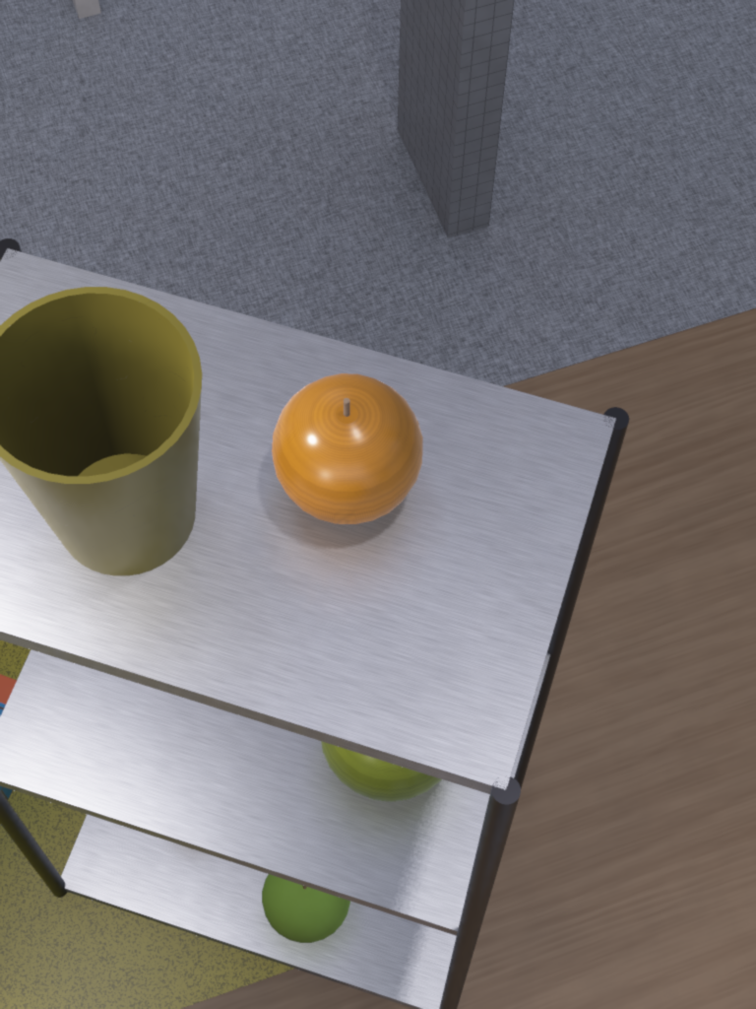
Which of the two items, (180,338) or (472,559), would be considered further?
(472,559)

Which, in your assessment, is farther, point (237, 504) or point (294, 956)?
point (294, 956)

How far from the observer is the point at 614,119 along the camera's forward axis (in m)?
2.644

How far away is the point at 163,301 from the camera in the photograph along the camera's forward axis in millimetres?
716

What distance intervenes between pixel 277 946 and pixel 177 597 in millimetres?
530

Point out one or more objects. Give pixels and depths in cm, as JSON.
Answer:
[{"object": "cup", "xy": [103, 417], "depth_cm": 65.3}]

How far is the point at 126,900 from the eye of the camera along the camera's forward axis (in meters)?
1.120

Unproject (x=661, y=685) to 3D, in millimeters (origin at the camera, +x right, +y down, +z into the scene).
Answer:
(215, 138, 1208)

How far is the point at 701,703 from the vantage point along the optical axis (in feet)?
3.944

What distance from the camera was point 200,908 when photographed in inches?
44.02

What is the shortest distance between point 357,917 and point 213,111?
181.8cm

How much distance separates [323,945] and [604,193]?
1725 mm

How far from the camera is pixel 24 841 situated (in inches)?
39.44

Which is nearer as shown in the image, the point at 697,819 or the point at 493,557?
the point at 493,557

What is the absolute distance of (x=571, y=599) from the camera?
2.793 ft

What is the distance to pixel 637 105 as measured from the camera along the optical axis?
8.719 feet

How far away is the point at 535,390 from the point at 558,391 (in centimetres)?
2.0

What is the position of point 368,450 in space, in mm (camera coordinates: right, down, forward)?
(-4, -21, 621)
